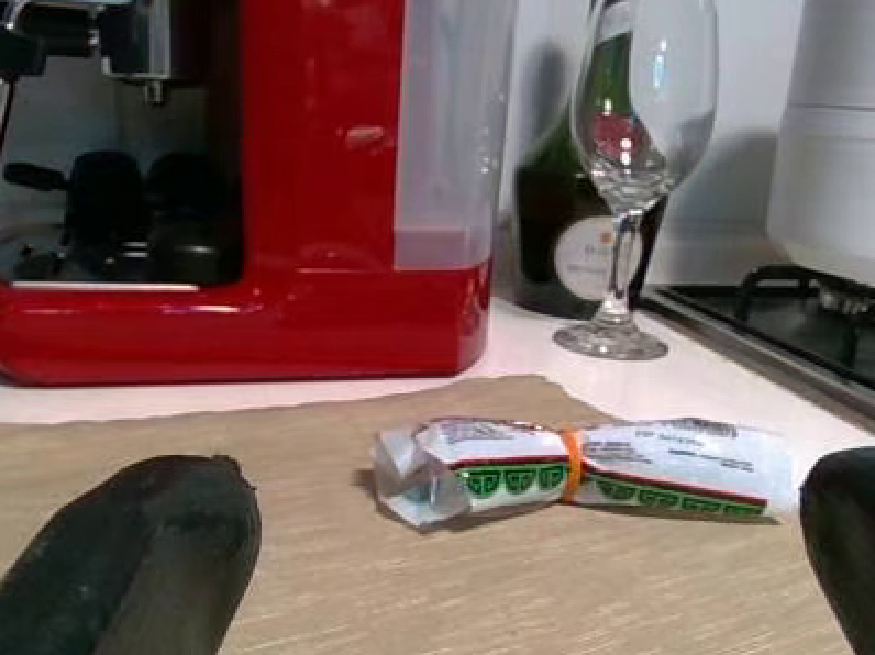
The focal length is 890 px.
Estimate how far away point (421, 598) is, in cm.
24.0
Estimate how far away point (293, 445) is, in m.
0.333
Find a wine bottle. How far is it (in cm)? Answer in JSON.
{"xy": [559, 209], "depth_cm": 54.9}
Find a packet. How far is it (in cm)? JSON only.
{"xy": [442, 471], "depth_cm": 27.1}
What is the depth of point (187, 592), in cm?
8.1
